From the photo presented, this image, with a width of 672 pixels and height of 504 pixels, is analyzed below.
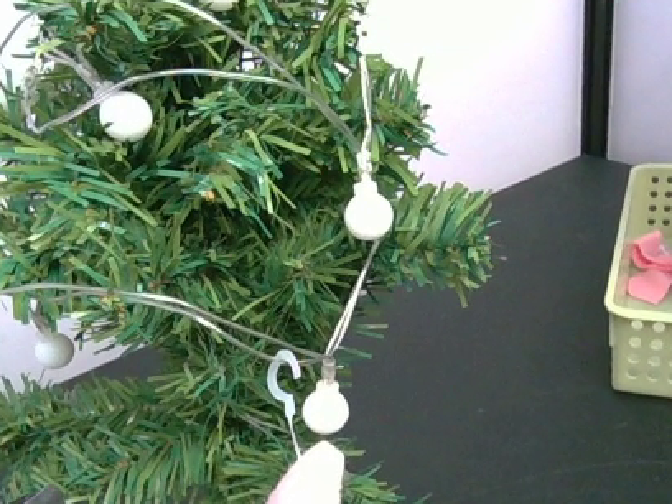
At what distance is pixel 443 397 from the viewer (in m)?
0.522

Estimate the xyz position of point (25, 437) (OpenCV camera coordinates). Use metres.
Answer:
(-0.137, 0.082, 0.284)

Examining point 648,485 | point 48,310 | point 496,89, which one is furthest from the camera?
point 496,89

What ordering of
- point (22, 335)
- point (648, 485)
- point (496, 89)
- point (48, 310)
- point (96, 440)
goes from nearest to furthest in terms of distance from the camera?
point (48, 310), point (96, 440), point (648, 485), point (22, 335), point (496, 89)

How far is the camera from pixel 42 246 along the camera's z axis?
0.634 ft

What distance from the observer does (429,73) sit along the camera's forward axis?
31.88 inches

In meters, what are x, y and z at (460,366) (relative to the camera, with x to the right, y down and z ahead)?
(0.109, 0.101, 0.557)

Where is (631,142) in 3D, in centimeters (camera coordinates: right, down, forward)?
(43.8, -16.1, 94.8)

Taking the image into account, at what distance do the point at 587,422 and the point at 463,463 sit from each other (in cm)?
10.1

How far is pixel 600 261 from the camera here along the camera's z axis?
67.6 cm

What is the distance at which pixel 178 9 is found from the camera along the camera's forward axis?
0.200 m

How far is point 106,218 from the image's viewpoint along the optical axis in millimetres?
194

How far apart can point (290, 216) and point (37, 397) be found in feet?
0.530

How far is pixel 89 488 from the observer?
0.267 meters

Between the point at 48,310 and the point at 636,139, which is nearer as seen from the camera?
the point at 48,310

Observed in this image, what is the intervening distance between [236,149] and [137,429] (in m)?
0.154

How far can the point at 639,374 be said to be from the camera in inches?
18.56

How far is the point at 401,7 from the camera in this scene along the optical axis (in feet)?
2.495

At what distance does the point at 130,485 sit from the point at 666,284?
20.64 inches

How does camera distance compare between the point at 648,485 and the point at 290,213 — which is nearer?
the point at 290,213

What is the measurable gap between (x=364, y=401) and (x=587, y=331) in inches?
8.36

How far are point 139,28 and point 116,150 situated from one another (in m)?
0.038

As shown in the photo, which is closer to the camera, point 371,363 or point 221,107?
point 221,107
